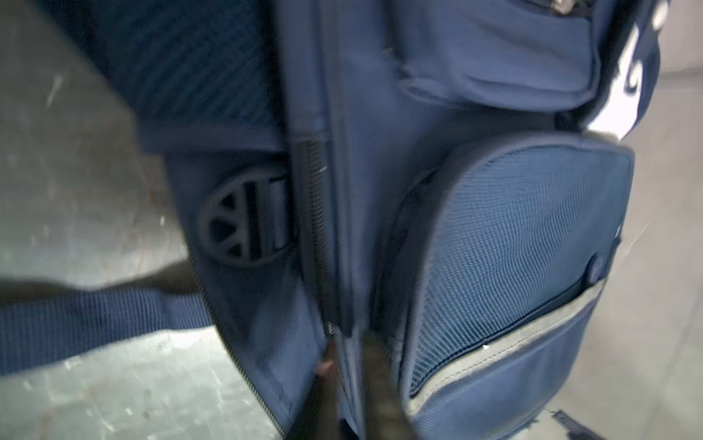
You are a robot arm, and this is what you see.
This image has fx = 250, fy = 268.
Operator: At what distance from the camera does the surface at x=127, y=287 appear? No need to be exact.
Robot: 0.11 m
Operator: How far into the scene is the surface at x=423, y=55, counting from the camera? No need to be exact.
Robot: 0.07 m
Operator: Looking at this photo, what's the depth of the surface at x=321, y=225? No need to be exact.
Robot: 0.09 m
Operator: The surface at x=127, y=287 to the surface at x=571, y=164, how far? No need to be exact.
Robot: 0.21 m
